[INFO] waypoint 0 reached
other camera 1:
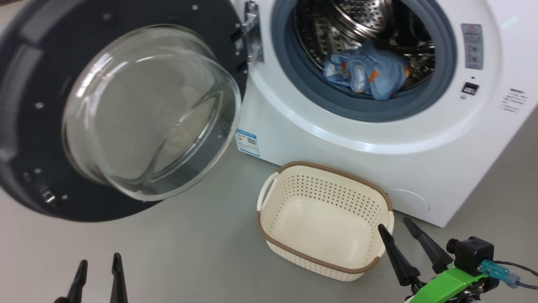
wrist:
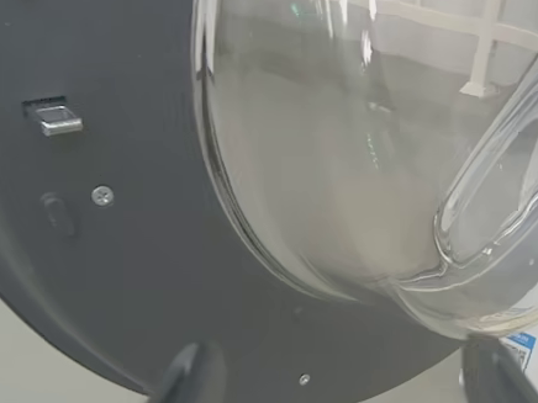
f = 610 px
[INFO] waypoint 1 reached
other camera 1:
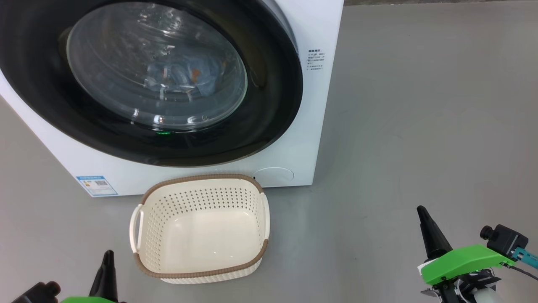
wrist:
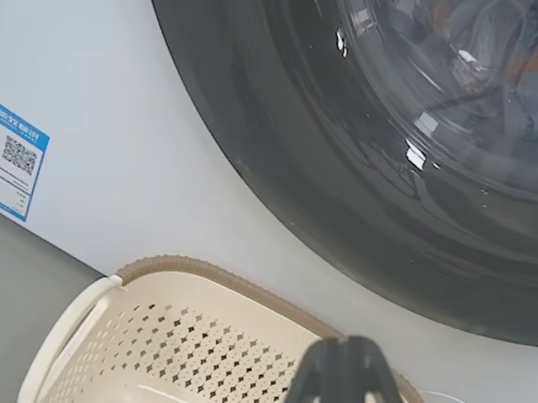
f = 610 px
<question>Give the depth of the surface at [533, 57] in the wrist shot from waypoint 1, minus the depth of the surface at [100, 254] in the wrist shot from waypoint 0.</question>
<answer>16.0 cm.</answer>
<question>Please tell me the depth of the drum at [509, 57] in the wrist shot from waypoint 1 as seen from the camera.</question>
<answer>39.7 cm.</answer>
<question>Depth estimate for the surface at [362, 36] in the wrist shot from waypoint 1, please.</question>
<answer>36.9 cm.</answer>
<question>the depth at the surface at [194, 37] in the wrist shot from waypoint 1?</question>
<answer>35.1 cm.</answer>
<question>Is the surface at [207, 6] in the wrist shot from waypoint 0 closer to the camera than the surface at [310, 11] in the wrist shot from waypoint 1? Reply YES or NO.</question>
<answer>YES.</answer>
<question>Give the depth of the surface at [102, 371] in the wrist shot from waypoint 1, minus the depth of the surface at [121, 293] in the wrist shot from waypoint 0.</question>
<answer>25.2 cm.</answer>
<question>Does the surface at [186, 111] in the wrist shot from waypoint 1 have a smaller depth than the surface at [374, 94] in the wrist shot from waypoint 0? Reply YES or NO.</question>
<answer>NO.</answer>
